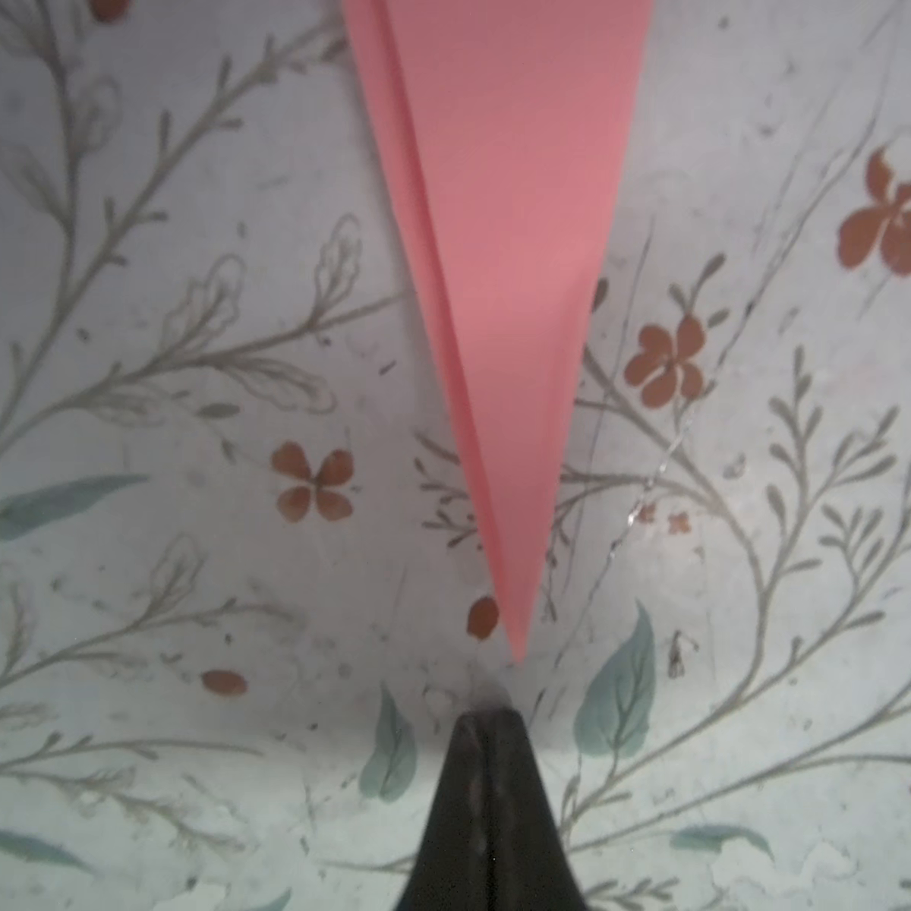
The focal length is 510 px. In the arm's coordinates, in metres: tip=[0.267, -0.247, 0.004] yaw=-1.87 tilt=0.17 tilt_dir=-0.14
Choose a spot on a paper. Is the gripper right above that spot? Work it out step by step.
Paper: at (498, 86)
Spot straight below the gripper: (489, 732)
Offset right in the image ≈ 0.002 m
Offset up in the image ≈ 0.099 m
Image right, in the arm's axes = (cos(yaw), sin(yaw)) = (cos(-1.87), sin(-1.87)) = (-0.295, -0.956)
Image up, in the arm's axes = (-sin(yaw), cos(yaw)) = (0.956, -0.295)
Move = offset right × image right + offset up × image up = 0.002 × (-0.295, -0.956) + 0.099 × (0.956, -0.295) = (0.094, -0.031) m
New position = tip + move = (0.267, -0.247) + (0.094, -0.031) = (0.361, -0.278) m
Length of the move = √(0.094² + (-0.031)²) = 0.099 m
Lined up (within 0.02 m)? 0.099 ≥ 0.02, so no
